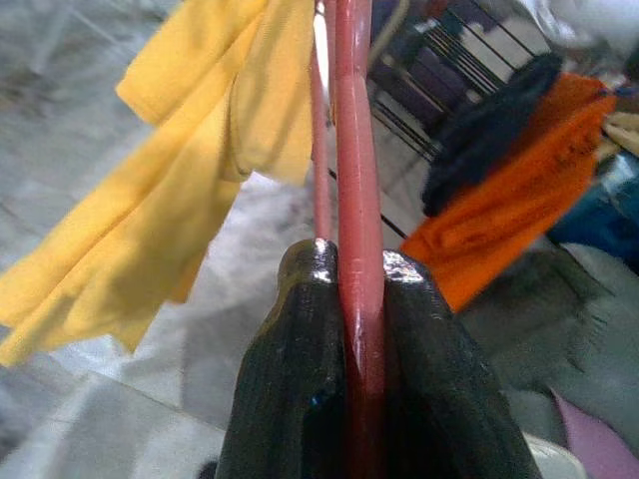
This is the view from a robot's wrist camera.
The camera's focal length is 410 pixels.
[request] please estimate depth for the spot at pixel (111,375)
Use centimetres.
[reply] 74.1 cm.
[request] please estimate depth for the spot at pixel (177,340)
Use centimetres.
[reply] 84.6 cm.
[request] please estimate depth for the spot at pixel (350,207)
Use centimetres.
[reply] 8.1 cm.
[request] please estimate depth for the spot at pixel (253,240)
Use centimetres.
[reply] 111.7 cm.
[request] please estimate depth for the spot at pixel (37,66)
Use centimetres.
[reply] 97.6 cm.
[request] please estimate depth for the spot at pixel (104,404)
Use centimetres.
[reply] 71.0 cm.
